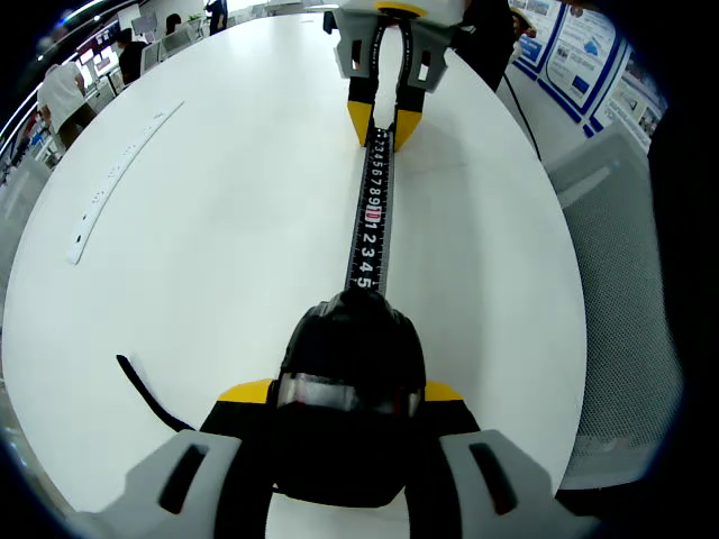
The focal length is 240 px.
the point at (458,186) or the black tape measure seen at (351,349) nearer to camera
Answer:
black tape measure seen at (351,349)
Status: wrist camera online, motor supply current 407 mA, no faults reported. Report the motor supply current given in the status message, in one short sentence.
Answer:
The motor supply current is 407 mA.
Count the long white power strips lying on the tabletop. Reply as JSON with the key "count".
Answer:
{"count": 1}
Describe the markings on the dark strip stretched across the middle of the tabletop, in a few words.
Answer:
White numbers and graduation lines
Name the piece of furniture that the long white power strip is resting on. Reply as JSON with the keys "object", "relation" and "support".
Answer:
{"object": "white power strip", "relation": "on", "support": "white table"}
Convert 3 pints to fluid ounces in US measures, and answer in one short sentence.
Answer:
Three US pints equal 48 US fluid ounces.
